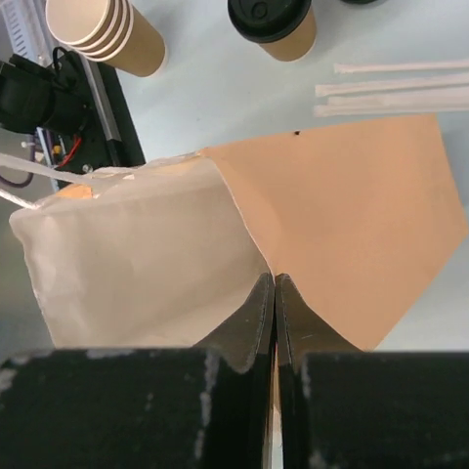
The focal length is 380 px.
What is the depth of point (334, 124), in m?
0.453
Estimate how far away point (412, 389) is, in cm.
3.2
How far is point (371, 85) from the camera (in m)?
0.438
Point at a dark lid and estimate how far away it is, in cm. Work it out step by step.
Position in the image: (265, 21)
Opposite edges: (232, 21), (301, 21)
Span in the image = 301 − 232 = 69 px
Actual span ≈ 7.3 cm
Depth = focal length × actual span ÷ span in the image = 380 × 7.3 ÷ 69 = 40.2 cm
